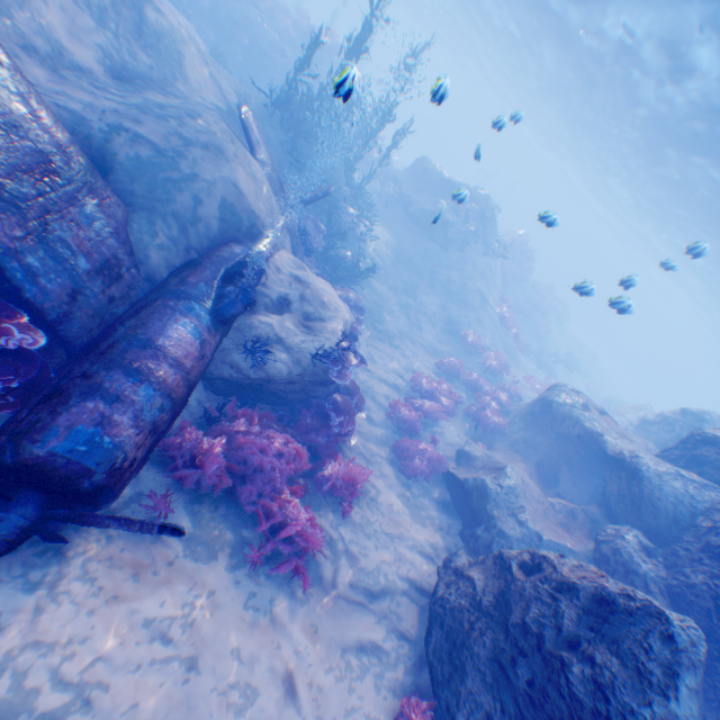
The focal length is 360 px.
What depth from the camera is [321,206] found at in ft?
50.0

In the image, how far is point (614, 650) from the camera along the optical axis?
4266 millimetres

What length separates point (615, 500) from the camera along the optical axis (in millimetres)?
8891

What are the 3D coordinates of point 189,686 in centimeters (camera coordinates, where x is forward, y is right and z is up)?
(433, -205, -393)

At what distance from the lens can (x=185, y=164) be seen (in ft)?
22.8

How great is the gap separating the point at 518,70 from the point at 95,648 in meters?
43.0

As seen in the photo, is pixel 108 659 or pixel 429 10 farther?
pixel 429 10

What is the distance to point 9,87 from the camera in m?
4.57

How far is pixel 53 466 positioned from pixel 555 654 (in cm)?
625

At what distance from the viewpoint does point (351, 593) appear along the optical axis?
21.1ft

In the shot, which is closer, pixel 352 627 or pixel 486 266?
pixel 352 627

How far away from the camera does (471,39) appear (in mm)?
35938

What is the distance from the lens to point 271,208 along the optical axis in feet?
29.6

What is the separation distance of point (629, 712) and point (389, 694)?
10.6 ft

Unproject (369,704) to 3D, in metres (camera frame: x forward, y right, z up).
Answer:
(5.29, 0.14, -5.06)

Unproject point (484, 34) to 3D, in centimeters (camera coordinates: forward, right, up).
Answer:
(3139, 1084, 2840)

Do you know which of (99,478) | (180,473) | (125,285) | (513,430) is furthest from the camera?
(513,430)

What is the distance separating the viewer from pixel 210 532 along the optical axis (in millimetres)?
5629

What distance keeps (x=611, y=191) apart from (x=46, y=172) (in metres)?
46.7

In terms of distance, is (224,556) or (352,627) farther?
(352,627)

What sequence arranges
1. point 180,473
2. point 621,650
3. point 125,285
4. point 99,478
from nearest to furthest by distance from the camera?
point 99,478 < point 621,650 < point 180,473 < point 125,285

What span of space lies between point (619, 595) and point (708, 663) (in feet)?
11.0

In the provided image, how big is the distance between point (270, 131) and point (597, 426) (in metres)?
14.6
